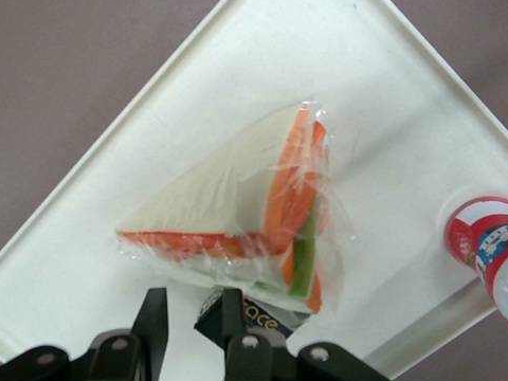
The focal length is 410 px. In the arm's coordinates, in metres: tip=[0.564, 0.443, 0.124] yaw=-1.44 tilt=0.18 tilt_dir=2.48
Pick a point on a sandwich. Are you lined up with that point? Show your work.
Sandwich: at (250, 210)
Going straight down, the gripper lands at: (204, 285)
Error right in the image ~ 0.018 m
Error up in the image ~ 0.032 m
Image right, in the arm's axes = (cos(yaw), sin(yaw)) = (cos(-1.44), sin(-1.44)) = (0.130, -0.991)
Image up, in the arm's axes = (-sin(yaw), cos(yaw)) = (0.991, 0.130)
Move = error right * image right + error up * image up = 0.018 * (0.130, -0.991) + 0.032 * (0.991, 0.130) = (0.034, -0.014) m
New position = tip + move = (0.564, 0.443) + (0.034, -0.014) = (0.598, 0.429) m
Distance to move = sqrt(0.034**2 + (-0.014)**2) = 0.037 m
Lined up (within 0.02 m)? 0.037 >= 0.02, so no
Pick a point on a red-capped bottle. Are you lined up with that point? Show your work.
Red-capped bottle: at (504, 252)
Going straight down, the gripper lands at: (204, 285)
Error right in the image ~ 0.147 m
Error up in the image ~ -0.008 m (as if seen from straight overhead; perspective puts the point's pixel above the landing spot)
Image right, in the arm's axes = (cos(yaw), sin(yaw)) = (cos(-1.44), sin(-1.44)) = (0.130, -0.991)
Image up, in the arm's axes = (-sin(yaw), cos(yaw)) = (0.991, 0.130)
Move = error right * image right + error up * image up = 0.147 * (0.130, -0.991) + (-0.008) * (0.991, 0.130) = (0.011, -0.147) m
New position = tip + move = (0.564, 0.443) + (0.011, -0.147) = (0.575, 0.296) m
Distance to move = sqrt(0.011**2 + (-0.147)**2) = 0.147 m
Lined up (within 0.02 m)? 0.147 >= 0.02, so no
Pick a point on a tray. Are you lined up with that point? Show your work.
Tray: at (79, 241)
Going straight down, the gripper lands at: (204, 285)
Error right in the image ~ -0.116 m
Error up in the image ~ -0.037 m (as if seen from straight overhead; perspective puts the point's pixel above the landing spot)
Image right, in the arm's axes = (cos(yaw), sin(yaw)) = (cos(-1.44), sin(-1.44)) = (0.130, -0.991)
Image up, in the arm's axes = (-sin(yaw), cos(yaw)) = (0.991, 0.130)
Move = error right * image right + error up * image up = -0.116 * (0.130, -0.991) + (-0.037) * (0.991, 0.130) = (-0.052, 0.110) m
New position = tip + move = (0.564, 0.443) + (-0.052, 0.110) = (0.512, 0.553) m
Distance to move = sqrt((-0.052)**2 + 0.110**2) = 0.122 m
Lined up (within 0.02 m)? 0.122 >= 0.02, so no
